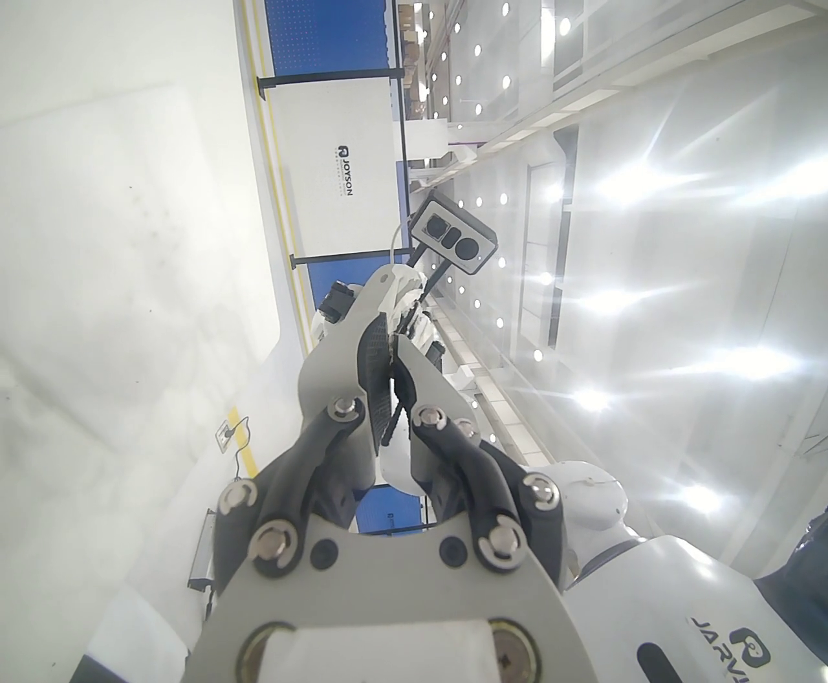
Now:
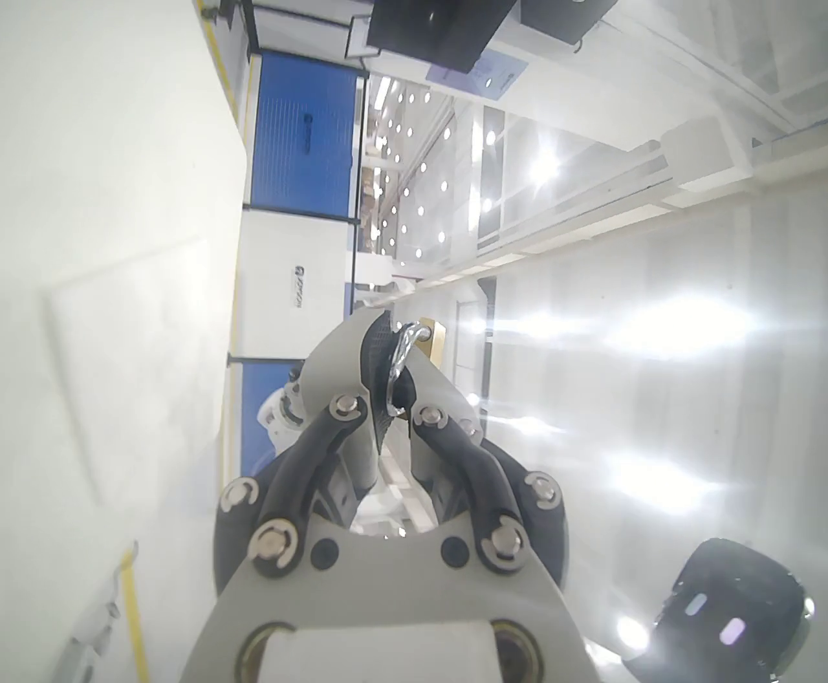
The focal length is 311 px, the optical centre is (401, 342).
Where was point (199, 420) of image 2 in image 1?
[251, 327]
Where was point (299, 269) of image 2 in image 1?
[342, 149]
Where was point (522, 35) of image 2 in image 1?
out of view
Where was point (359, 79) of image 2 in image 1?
out of view
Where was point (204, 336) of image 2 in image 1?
[226, 228]
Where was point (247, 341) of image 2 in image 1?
[305, 240]
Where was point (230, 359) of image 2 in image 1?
[294, 261]
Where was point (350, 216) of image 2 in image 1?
[393, 67]
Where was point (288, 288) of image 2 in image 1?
[335, 174]
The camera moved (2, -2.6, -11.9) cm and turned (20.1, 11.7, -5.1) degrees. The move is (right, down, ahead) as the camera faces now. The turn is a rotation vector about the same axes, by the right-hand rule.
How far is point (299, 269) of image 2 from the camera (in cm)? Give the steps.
Same point in image 1: (342, 149)
Lens distortion: small
Without the rotation = (342, 149) rotated by (-20.1, -11.7, 5.1) degrees = (297, 265)
Shift in y = 265 - 269 = -4 px, too small to triangulate
Depth ≈ 304.3 cm
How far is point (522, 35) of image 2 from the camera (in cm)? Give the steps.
Same point in image 1: out of view, so can't triangulate
Depth ≈ 264.8 cm
